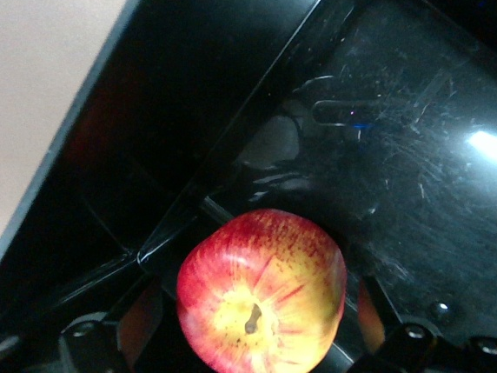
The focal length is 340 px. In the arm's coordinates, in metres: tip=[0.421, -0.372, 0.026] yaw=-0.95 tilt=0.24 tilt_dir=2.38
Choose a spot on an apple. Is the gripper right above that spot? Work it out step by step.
Apple: pixel (261, 285)
Spot straight below the gripper: (259, 295)
Offset right in the picture ~ 0.013 m
Offset up in the picture ~ 0.025 m
Picture right, in the arm's axes = (cos(yaw), sin(yaw)) = (cos(-0.95), sin(-0.95)) = (0.582, -0.813)
Picture up, in the arm's axes = (-sin(yaw), cos(yaw)) = (0.813, 0.582)
Move = offset right * picture right + offset up * picture up = 0.013 * (0.582, -0.813) + 0.025 * (0.813, 0.582) = (0.028, 0.004) m
Target = tip + move = (0.421, -0.372) + (0.028, 0.004) = (0.449, -0.368) m
Length of the move = sqrt(0.028**2 + 0.004**2) = 0.028 m
Lined up (within 0.02 m)? 0.028 >= 0.02, so no
